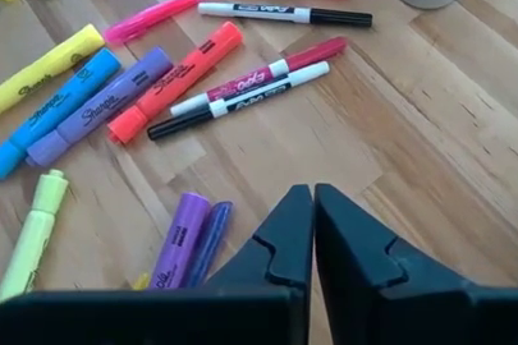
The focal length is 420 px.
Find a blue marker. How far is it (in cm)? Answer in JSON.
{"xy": [77, 91], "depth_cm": 29.9}
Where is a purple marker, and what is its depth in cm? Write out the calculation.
Pixel: (128, 86)
Endpoints: (30, 164), (166, 56)
Apparent size = √((166 - 30)² + (164 - 56)²) = 174 px
True size ≈ 11.9 cm
Depth = focal length × true size / apparent size = 420 × 11.9 / 174 = 28.7 cm
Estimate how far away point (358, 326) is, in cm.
6.7
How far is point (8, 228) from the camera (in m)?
0.28
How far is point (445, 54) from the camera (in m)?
0.30
